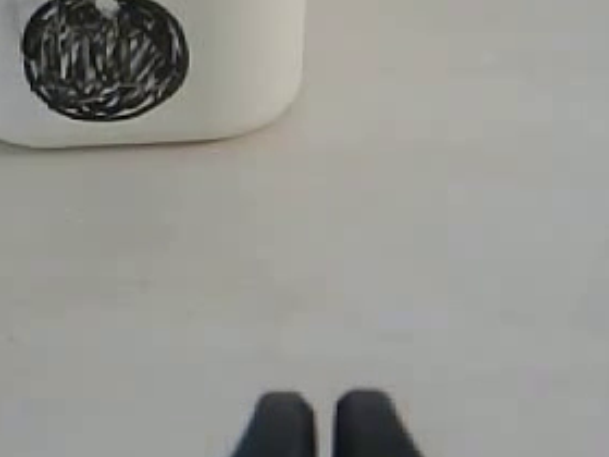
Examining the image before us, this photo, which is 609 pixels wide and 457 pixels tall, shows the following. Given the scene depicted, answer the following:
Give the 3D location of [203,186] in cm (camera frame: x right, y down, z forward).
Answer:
(-4.3, -1.8, 46.1)

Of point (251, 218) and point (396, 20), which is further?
point (396, 20)

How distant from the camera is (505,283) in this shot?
16.01 inches

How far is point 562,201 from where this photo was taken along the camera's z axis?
44.8cm

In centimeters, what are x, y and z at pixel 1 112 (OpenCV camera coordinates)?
(-13.2, -5.1, 47.1)

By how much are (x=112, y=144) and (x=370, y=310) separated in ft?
0.507

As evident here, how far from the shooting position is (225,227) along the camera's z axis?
437mm

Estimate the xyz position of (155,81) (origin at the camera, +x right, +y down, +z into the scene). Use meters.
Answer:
(-0.064, -0.063, 0.457)

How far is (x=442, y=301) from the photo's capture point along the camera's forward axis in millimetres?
400

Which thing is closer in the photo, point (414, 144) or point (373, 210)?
point (373, 210)

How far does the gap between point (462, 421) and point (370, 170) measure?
146 mm

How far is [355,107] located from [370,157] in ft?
0.140

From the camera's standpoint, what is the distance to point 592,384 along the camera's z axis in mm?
366

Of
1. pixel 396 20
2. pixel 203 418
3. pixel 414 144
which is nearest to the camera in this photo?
pixel 203 418

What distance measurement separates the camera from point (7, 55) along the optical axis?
1.468ft

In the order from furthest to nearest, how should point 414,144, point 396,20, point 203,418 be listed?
point 396,20 > point 414,144 > point 203,418

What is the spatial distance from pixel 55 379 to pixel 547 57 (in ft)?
1.001

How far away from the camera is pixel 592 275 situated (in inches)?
16.15

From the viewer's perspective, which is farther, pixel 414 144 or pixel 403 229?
pixel 414 144

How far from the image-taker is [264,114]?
0.490m

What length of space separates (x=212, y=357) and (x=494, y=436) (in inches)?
3.97

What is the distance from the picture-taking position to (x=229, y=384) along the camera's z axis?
369 mm

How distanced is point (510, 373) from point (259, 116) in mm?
180
